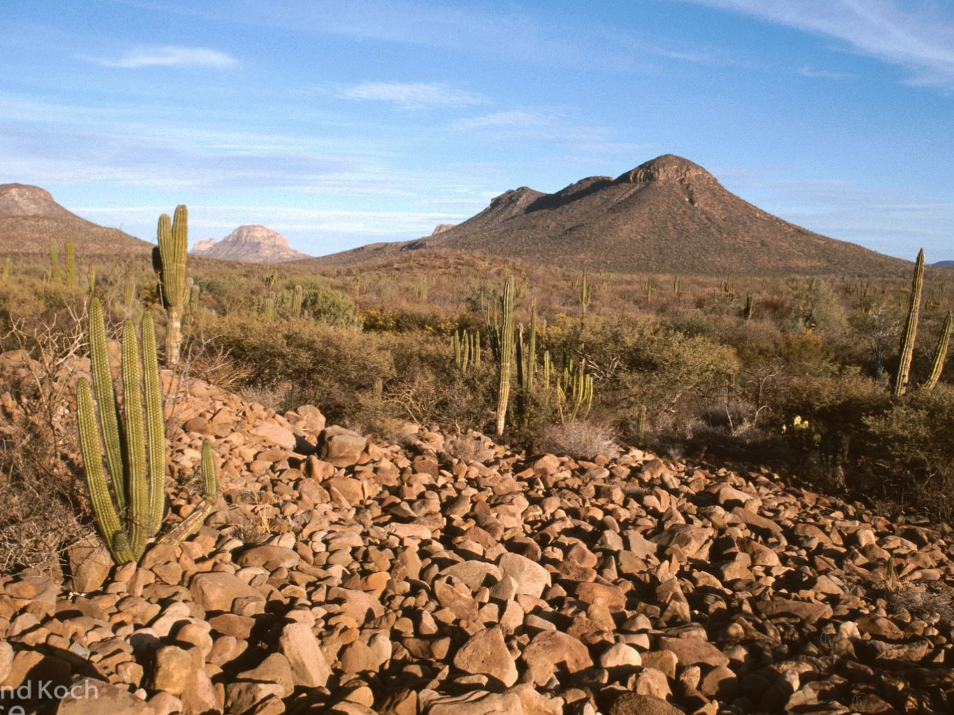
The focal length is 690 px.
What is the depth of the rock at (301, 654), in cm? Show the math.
Edges: (290, 623), (316, 687)
True size ≈ 35.2 cm
Apparent size = √((316 − 290)² + (687 − 623)²) = 69 px
Distance from the camera = focal length × true size ÷ apparent size = 690 × 35.2 ÷ 69 = 352.0 cm
